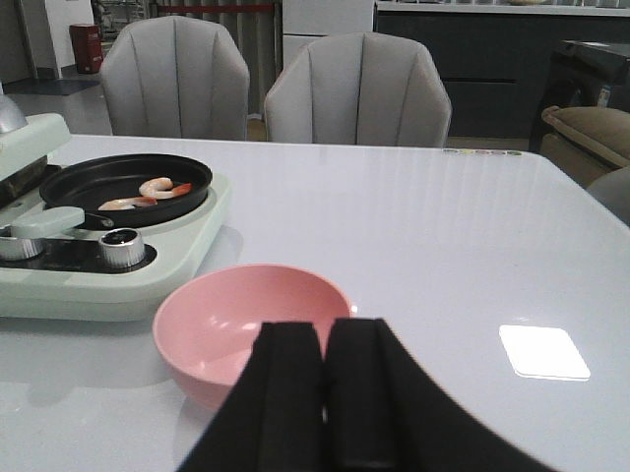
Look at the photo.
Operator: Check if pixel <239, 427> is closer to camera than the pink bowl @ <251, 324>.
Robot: yes
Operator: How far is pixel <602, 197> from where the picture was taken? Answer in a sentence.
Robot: Pixel <602, 197> has a depth from the camera of 68.7 centimeters.
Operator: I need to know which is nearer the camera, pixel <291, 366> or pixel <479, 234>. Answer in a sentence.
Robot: Weighing pixel <291, 366> against pixel <479, 234> for camera distance, the nearer is pixel <291, 366>.
